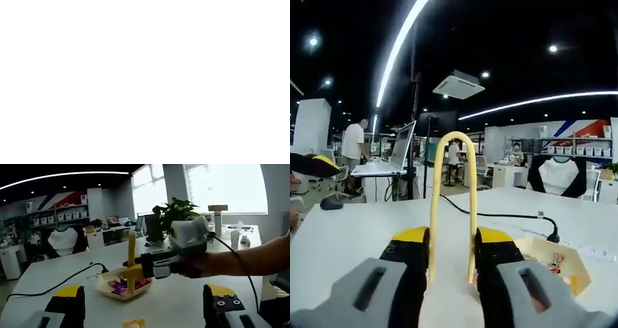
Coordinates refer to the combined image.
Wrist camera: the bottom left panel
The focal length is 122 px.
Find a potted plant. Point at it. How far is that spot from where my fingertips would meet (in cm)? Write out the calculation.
Where the fingertips would meet: pixel (142, 280), depth ≈ 12.4 cm
Potted plant: pixel (173, 210), depth ≈ 90.7 cm
Ahead = object depth - fingertip depth = 90.7 - 12.4 = 78.3 cm
Right of the fingertips ≈ 22.0 cm
Down from the fingertips ≈ -21.7 cm
Straight-line distance = √(ahead² + right² + down²) = √(78.3² + 22.0² + (-21.7)²) = 84.2 cm
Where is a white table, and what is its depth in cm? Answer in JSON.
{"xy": [176, 310], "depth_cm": 26.1}
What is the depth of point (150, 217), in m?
1.151
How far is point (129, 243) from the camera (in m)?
0.242
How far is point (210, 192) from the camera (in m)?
2.090
